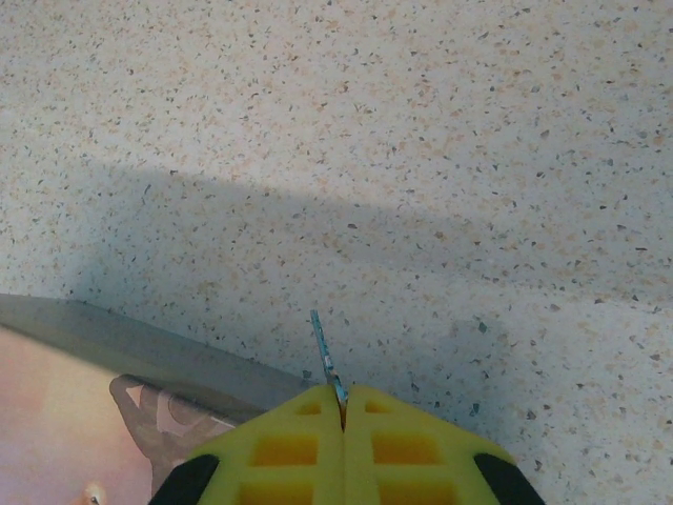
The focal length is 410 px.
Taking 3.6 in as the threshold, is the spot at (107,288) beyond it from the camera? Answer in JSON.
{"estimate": true}
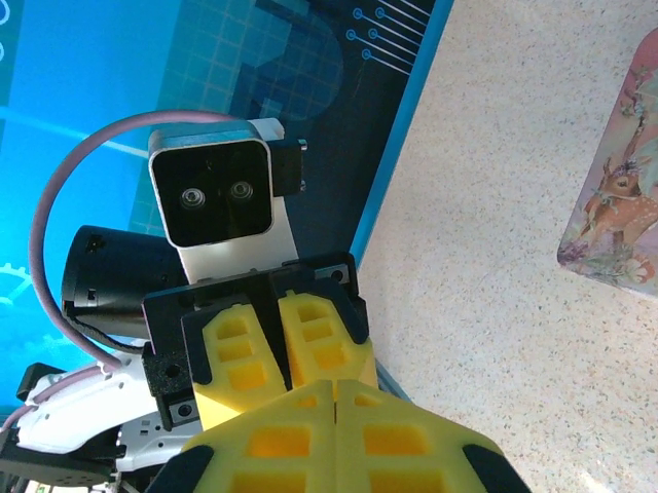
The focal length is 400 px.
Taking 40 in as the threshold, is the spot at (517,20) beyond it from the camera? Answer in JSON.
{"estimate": false}
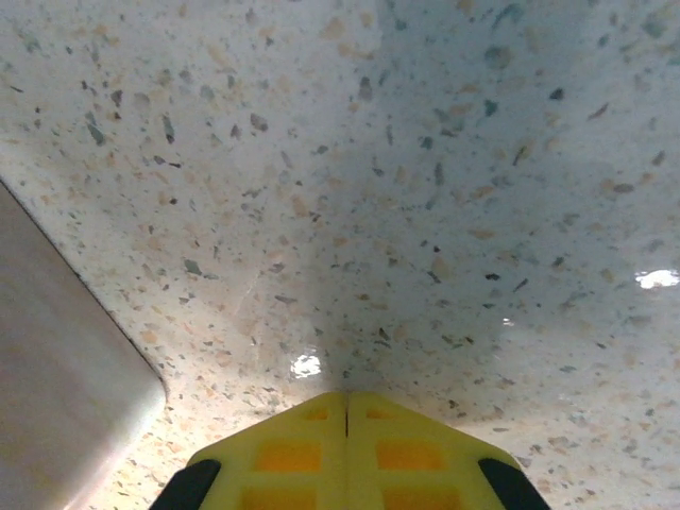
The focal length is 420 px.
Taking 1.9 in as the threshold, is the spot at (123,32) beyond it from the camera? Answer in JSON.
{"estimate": true}
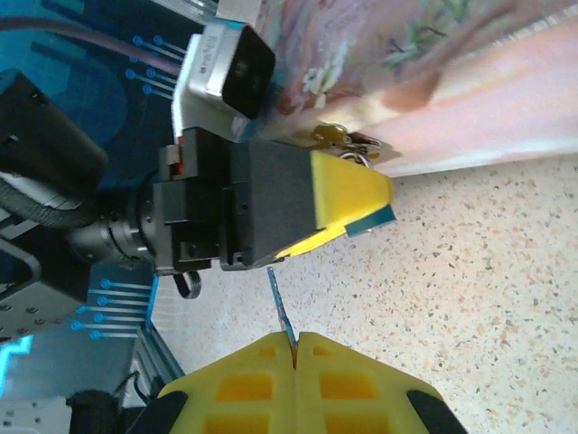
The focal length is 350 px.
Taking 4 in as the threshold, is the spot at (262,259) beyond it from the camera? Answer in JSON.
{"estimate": true}
